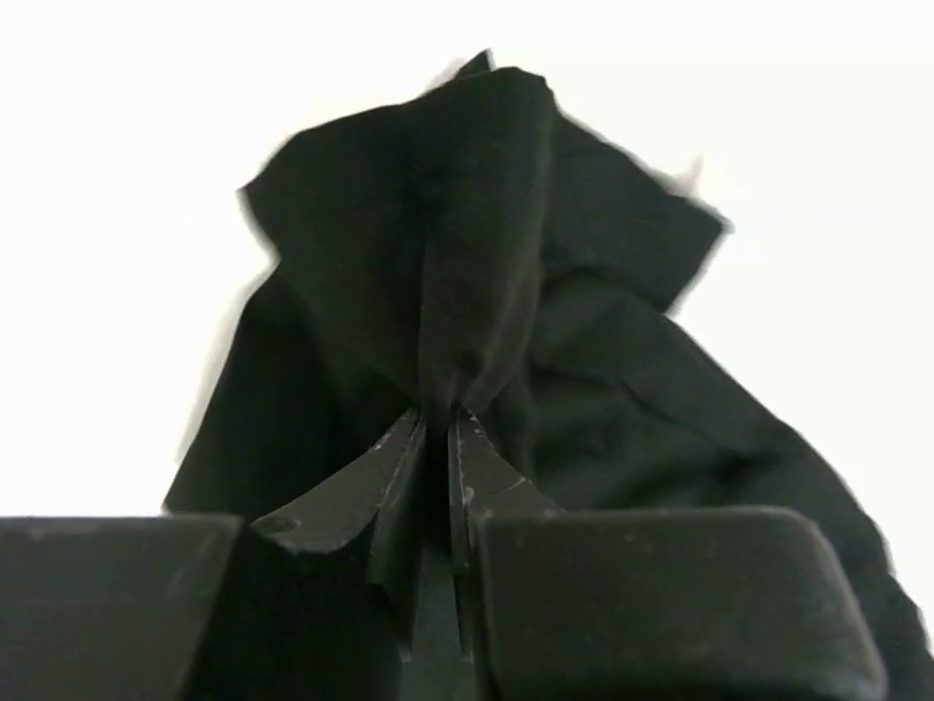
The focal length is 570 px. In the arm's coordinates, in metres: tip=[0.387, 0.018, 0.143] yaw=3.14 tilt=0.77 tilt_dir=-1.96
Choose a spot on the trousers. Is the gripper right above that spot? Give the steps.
Trousers: at (482, 234)
Spot straight below the gripper: (389, 369)
Gap right in the picture ≈ 0.033 m
Gap up in the picture ≈ 0.049 m
Picture right, in the arm's axes = (cos(yaw), sin(yaw)) = (cos(3.14), sin(3.14)) = (-1.000, 0.002)
Picture up, in the arm's axes = (-sin(yaw), cos(yaw)) = (-0.002, -1.000)
Move = gap right × picture right + gap up × picture up = 0.033 × (-1.000, 0.002) + 0.049 × (-0.002, -1.000) = (-0.033, -0.049) m
Target = tip + move = (0.387, 0.018) + (-0.033, -0.049) = (0.354, -0.031) m
Length of the move = √((-0.033)² + (-0.049)²) = 0.059 m
Lined up (within 0.02 m)? 0.059 ≥ 0.02, so no
